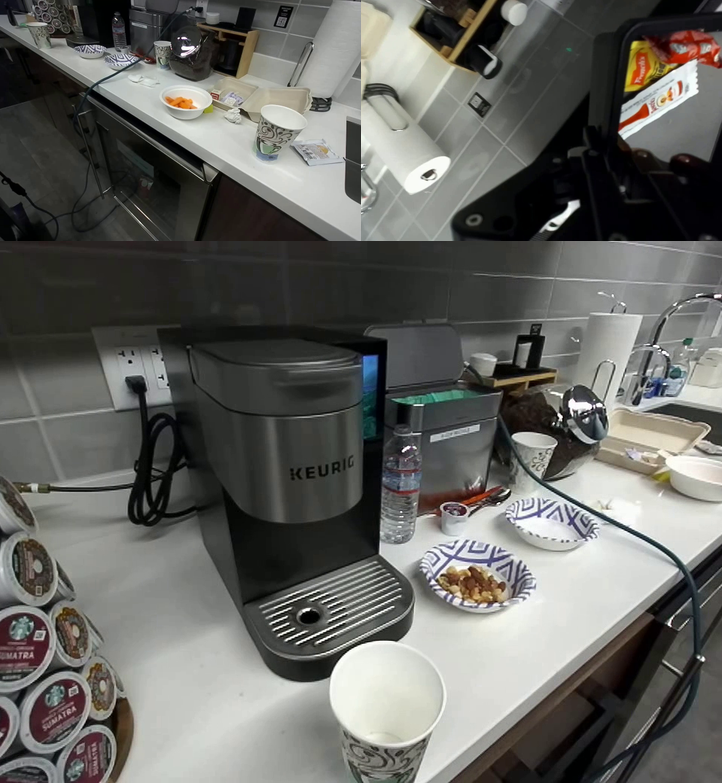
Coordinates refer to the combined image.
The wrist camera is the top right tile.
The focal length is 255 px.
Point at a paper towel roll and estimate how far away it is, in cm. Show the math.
Position in the image: (404, 144)
Edge pixels: (361, 102), (434, 182)
Apparent size = √((434 - 361)² + (182 - 102)²) = 108 px
Actual size ≈ 30.0 cm
Depth = focal length · actual size / apparent size = 255 · 30.0 / 108 = 70.8 cm
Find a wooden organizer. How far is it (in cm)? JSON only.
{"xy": [451, 56], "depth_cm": 67.7}
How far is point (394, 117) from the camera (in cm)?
70.0
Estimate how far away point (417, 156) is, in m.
0.657
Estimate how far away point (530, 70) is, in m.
0.749
